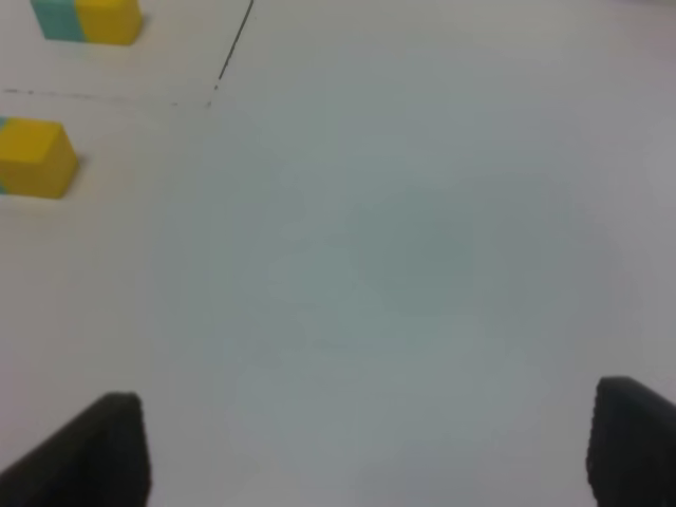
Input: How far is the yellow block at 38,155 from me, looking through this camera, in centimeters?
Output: about 43.1 centimeters
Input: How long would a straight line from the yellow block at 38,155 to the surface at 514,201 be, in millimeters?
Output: about 329 millimeters
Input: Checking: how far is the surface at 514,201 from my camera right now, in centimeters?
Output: about 46.6 centimeters
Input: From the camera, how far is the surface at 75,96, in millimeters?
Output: about 528 millimeters
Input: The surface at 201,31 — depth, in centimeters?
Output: about 58.9 centimeters
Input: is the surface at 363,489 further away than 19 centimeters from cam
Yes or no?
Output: yes
